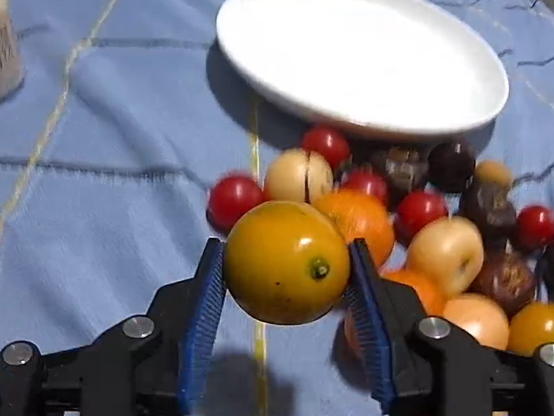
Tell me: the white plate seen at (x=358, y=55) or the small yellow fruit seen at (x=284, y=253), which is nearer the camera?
small yellow fruit

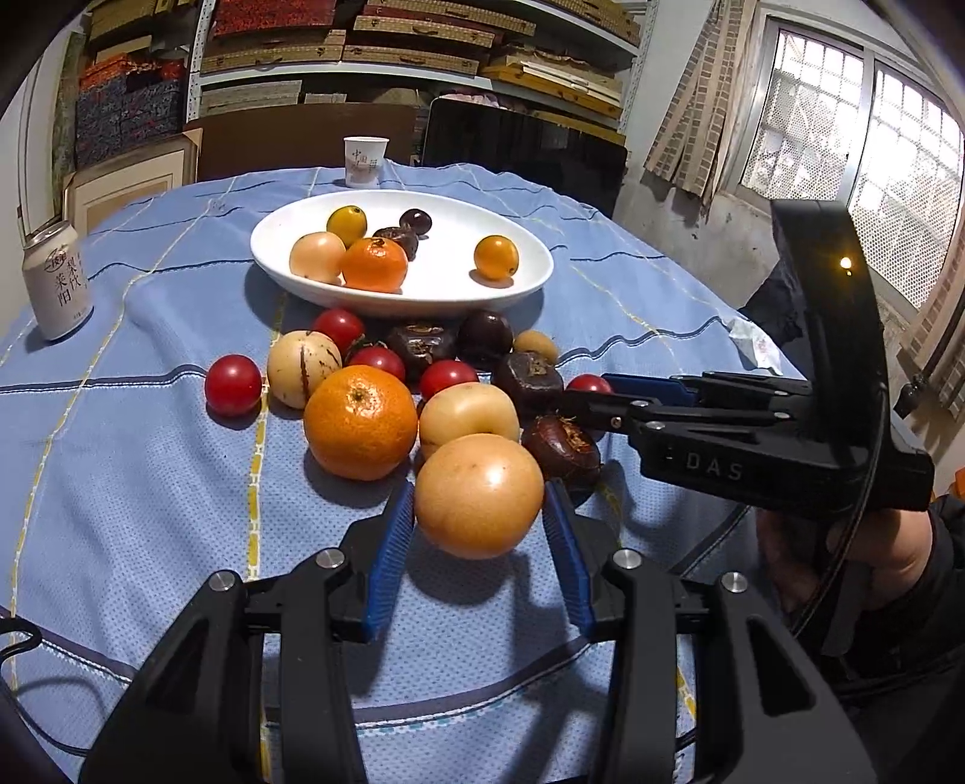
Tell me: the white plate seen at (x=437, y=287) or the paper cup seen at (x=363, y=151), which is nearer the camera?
white plate

